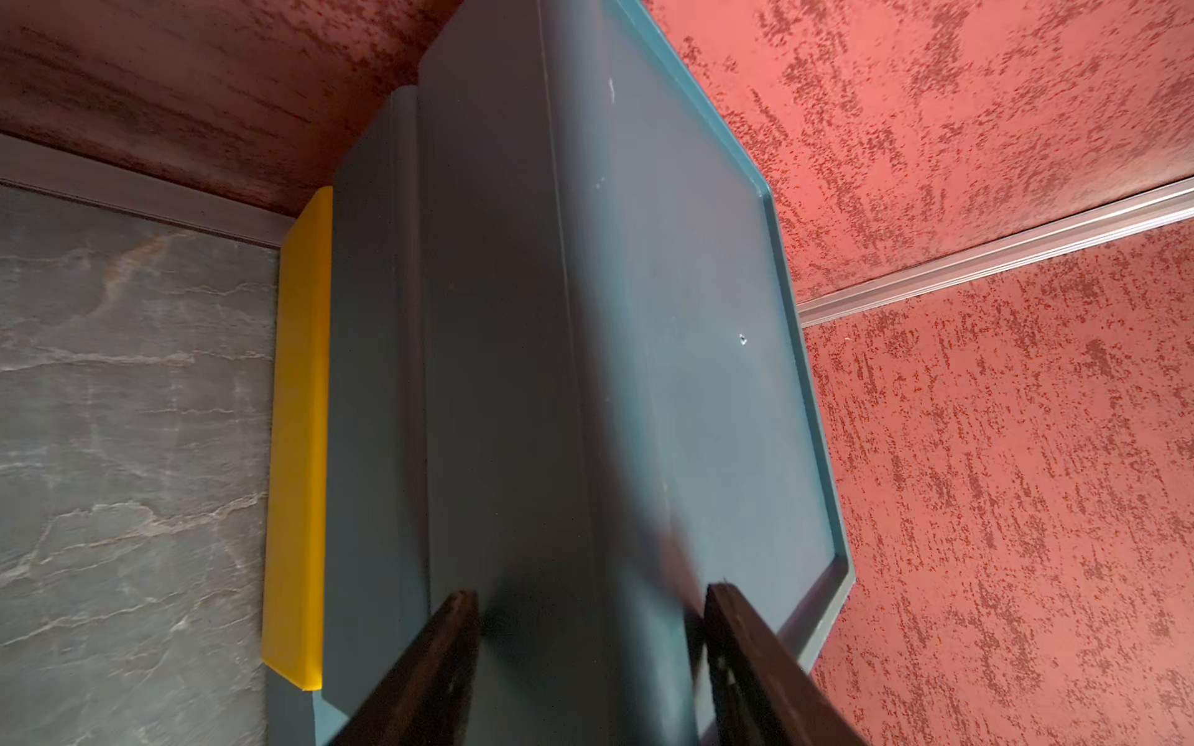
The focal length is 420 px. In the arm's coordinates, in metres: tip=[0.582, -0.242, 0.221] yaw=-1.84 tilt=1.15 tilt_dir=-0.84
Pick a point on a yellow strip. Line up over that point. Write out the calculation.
Yellow strip: at (292, 615)
Where the gripper would land: (592, 607)
Gap right in the picture ≈ -0.013 m
Gap up in the picture ≈ -0.010 m
Picture right, in the arm's axes = (cos(yaw), sin(yaw)) = (cos(-1.84), sin(-1.84)) = (-0.266, -0.964)
Picture up, in the arm's axes = (-sin(yaw), cos(yaw)) = (0.964, -0.266)
Move = gap right * picture right + gap up * picture up = -0.013 * (-0.266, -0.964) + (-0.010) * (0.964, -0.266) = (-0.006, 0.015) m
Target = tip + move = (0.582, -0.242) + (-0.006, 0.015) = (0.576, -0.227) m
Distance to move = sqrt((-0.006)^2 + 0.015^2) = 0.016 m
Already lined up (within 0.02 m)? 0.016 < 0.02, so yes
